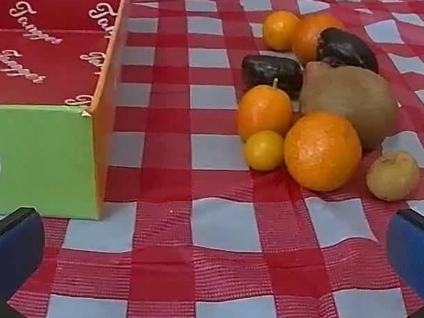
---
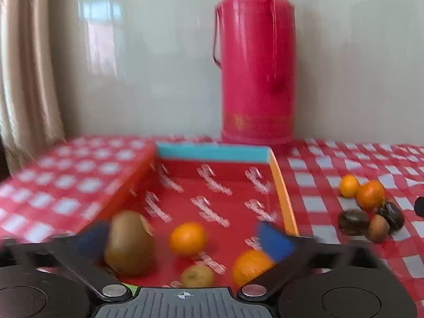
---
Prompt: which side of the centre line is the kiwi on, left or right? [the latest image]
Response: Left.

